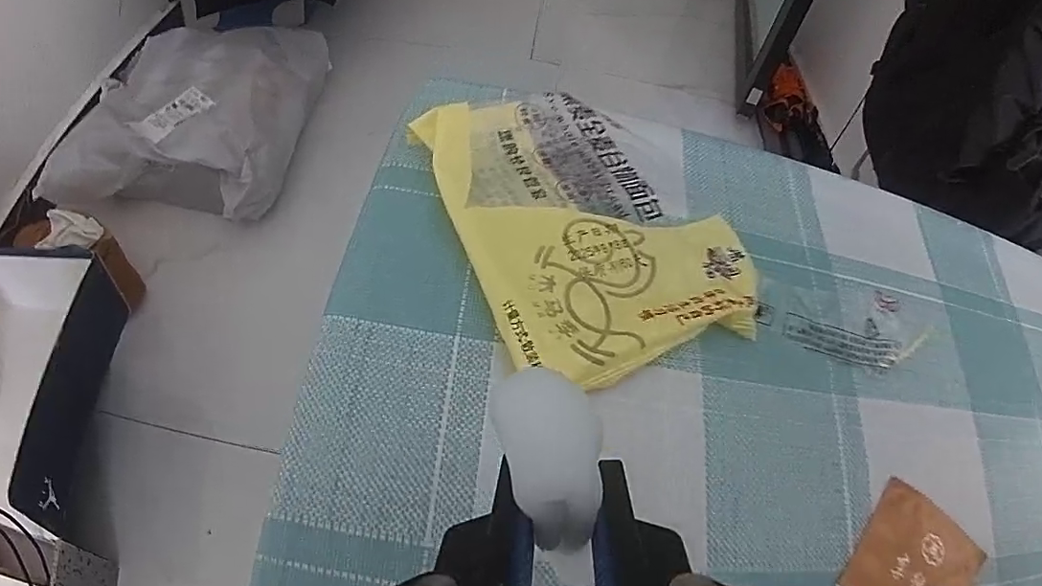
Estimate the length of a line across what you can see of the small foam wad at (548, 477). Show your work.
Real size ≈ 1.6 cm
Edge pixels: (512, 490), (600, 460)
Apparent size = √((600 - 512)² + (490 - 460)²) = 93 px
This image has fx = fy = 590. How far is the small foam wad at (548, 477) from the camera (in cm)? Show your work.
Depth = focal length × real size / apparent size = 590 × 1.6 / 93 = 10.2 cm
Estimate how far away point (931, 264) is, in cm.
27.1
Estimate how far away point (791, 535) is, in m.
0.184
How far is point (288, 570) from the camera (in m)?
0.148
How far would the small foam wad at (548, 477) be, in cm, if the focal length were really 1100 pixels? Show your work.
Depth = focal length × real size / apparent size = 1100 × 1.6 / 93 = 18.9 cm
